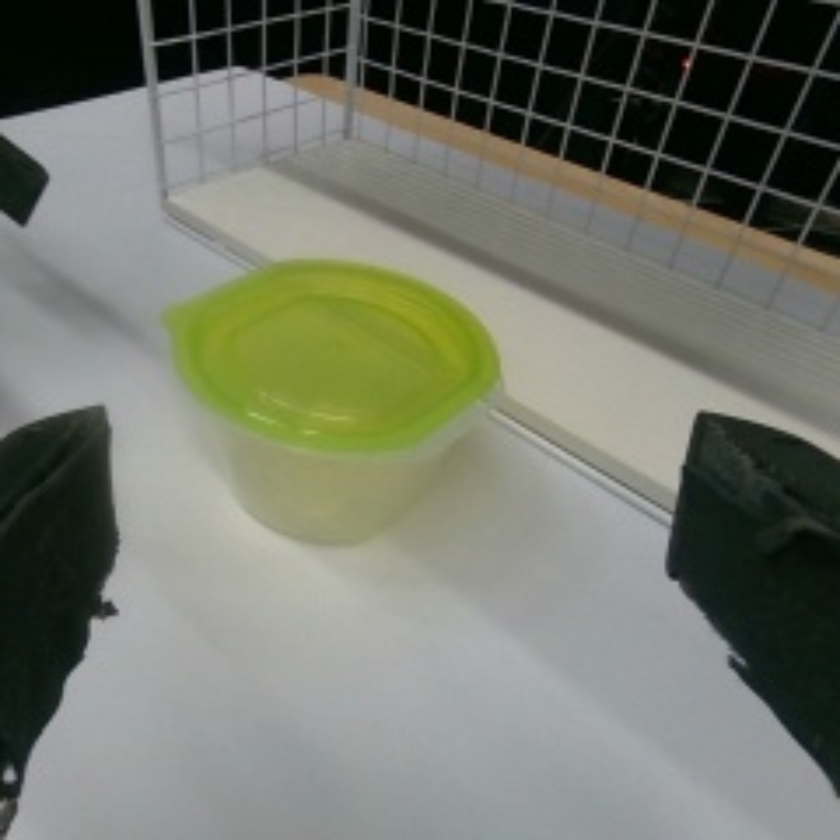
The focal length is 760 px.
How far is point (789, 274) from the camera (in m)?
0.399
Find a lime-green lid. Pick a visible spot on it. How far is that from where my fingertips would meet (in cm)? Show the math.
Where the fingertips would meet: pixel (377, 463), depth ≈ 11.2 cm
Lime-green lid: pixel (337, 358), depth ≈ 26.6 cm
Ahead = object depth - fingertip depth = 26.6 - 11.2 = 15.4 cm
Right of the fingertips ≈ -0.2 cm
Down from the fingertips ≈ -2.8 cm
Distance = sqrt(ahead^2 + right^2 + down^2) = sqrt(15.4^2 + (-0.2)^2 + (-2.8)^2) = 15.7 cm
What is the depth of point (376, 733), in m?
0.215
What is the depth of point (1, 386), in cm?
32.8
